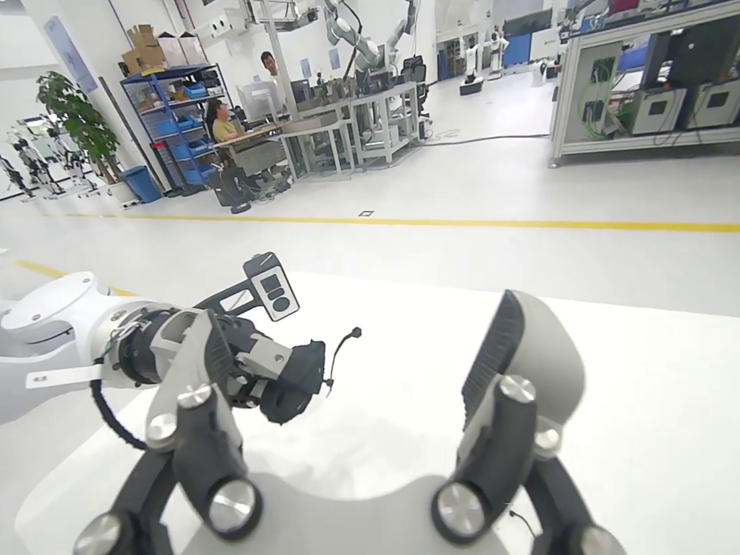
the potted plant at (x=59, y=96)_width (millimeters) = 531
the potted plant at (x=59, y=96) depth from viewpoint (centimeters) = 407.5
